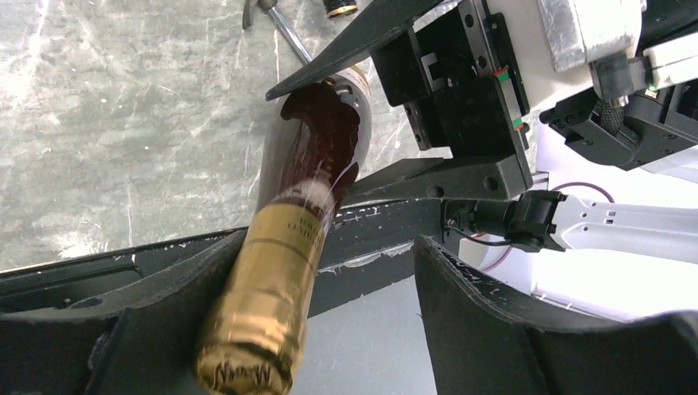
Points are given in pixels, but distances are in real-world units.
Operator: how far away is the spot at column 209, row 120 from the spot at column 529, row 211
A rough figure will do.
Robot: 44 cm
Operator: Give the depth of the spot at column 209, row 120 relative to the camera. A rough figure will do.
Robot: 32 cm
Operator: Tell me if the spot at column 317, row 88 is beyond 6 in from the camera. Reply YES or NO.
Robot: YES
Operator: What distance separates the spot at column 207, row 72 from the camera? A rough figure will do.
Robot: 31 cm
